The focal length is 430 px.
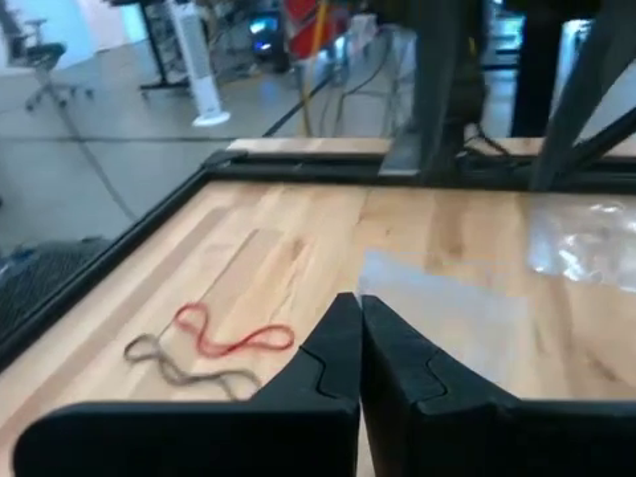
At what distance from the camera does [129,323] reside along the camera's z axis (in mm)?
437

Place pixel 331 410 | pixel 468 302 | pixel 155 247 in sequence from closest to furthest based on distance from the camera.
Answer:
pixel 331 410
pixel 468 302
pixel 155 247

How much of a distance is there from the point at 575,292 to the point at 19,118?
221.43 inches

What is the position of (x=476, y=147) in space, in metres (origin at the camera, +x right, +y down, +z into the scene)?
(0.228, -0.131, 0.618)

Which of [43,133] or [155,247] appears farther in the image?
[43,133]

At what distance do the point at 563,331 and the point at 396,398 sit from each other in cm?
35.6

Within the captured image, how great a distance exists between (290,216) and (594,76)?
18.19 inches

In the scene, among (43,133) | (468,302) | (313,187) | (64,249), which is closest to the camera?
(468,302)

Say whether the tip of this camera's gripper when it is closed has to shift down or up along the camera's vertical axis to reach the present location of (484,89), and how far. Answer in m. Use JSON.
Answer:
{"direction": "up", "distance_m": 0.194}

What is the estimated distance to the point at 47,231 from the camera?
93.44 inches

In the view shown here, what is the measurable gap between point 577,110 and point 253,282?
0.38 m

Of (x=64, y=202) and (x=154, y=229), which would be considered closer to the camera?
(x=154, y=229)

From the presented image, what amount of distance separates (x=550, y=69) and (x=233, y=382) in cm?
79.8

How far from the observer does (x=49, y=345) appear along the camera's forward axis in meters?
0.42

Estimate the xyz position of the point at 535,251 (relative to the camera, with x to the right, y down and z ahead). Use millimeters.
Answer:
(231, 13, 452)

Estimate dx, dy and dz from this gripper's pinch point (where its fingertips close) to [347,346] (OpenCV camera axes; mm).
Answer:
(-5, -1, -34)

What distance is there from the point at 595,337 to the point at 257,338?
29.0 cm

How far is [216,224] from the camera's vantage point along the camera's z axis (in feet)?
1.93

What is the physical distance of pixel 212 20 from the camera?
4.72 meters

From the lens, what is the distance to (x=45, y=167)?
3262 mm

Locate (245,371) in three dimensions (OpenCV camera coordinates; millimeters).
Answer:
(-62, 114, 366)

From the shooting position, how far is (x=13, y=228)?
2.45 metres

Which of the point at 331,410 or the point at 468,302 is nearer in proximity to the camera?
the point at 331,410

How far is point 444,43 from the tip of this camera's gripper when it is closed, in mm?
104

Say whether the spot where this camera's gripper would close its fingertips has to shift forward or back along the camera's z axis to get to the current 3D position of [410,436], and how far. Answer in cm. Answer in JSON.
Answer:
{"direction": "back", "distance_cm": 4.7}

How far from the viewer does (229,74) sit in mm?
5129

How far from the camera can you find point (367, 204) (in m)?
0.58
